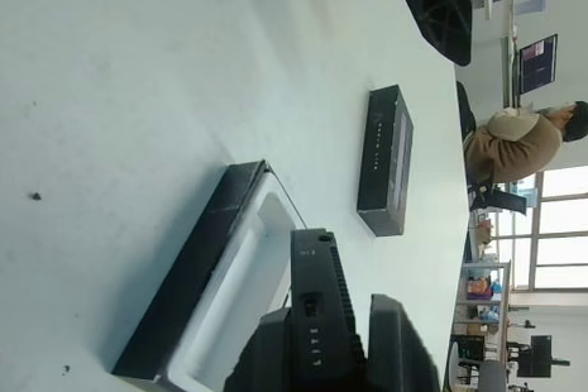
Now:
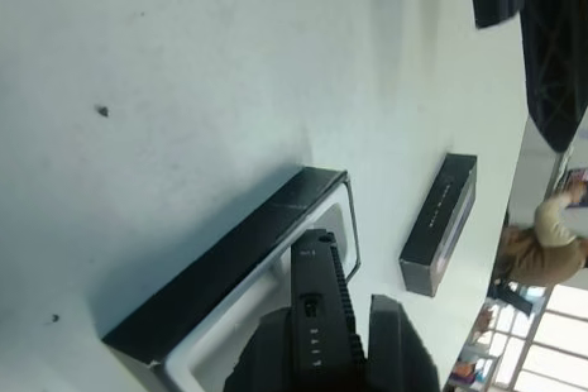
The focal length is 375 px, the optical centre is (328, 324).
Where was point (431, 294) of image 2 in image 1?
[399, 231]
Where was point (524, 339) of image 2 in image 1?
[529, 236]
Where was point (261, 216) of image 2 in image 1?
[203, 226]
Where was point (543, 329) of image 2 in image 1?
[545, 220]
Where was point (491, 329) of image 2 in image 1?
[494, 237]
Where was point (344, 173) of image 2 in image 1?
[263, 162]
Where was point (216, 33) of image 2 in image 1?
[100, 89]
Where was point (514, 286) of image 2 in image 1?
[502, 187]
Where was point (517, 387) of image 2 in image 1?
[537, 285]
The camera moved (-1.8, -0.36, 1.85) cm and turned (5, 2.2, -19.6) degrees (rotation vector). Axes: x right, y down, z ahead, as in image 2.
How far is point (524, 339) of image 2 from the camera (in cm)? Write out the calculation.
Same point in image 1: (529, 236)
Lens distortion: small
Without the rotation = (529, 236) rotated by (-5, -2.2, 19.6) degrees = (521, 338)
Shift in x = 521 - 524 = -3 px, too small to triangulate
Depth: about 484.6 cm
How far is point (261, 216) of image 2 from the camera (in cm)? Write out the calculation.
Same point in image 1: (203, 226)
Lens distortion: small
Without the rotation = (203, 226) rotated by (-5, -2.2, 19.6) degrees = (225, 221)
Shift in x = 225 - 261 = -36 px
Pixels from centre = 225 - 328 = -103 px
Depth = (focal length * move right - pixels from centre * move ahead) / shift = (375 * (-1.8) - (-103) * 1.85) / (-36) = (-675 - (-190.55)) / (-36) = -484.45 / (-36) = 13.5 cm
